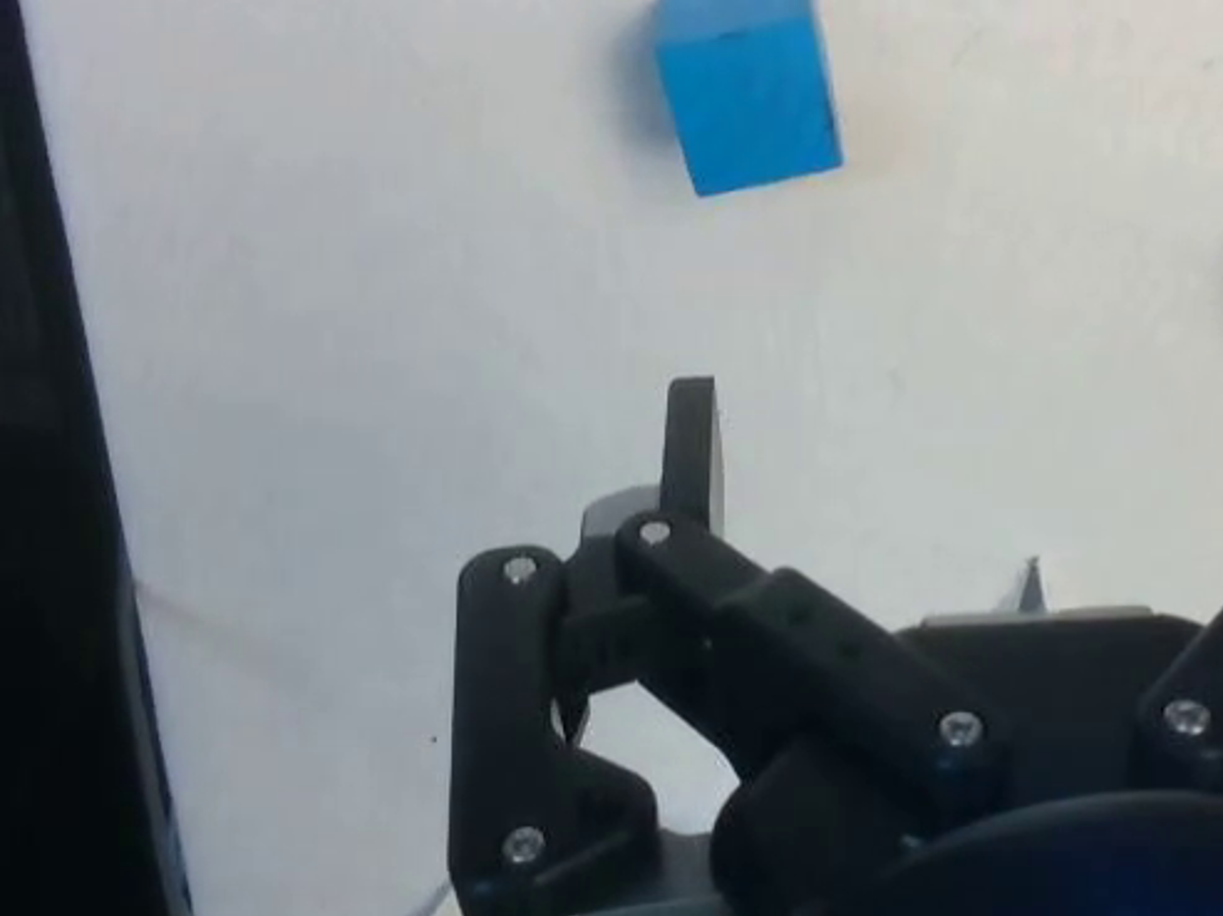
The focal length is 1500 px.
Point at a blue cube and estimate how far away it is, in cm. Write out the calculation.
Position in the image: (740, 60)
Edge pixels: (668, 98), (823, 66)
Size in pixels = √((823 − 668)² + (98 − 66)²) = 158 px
Physical size ≈ 4.9 cm
Depth = focal length × physical size / size in pixels = 1500 × 4.9 / 158 = 46.5 cm
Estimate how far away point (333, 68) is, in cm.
50.8
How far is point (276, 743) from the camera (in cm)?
70.4
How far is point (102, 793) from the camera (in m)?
0.718
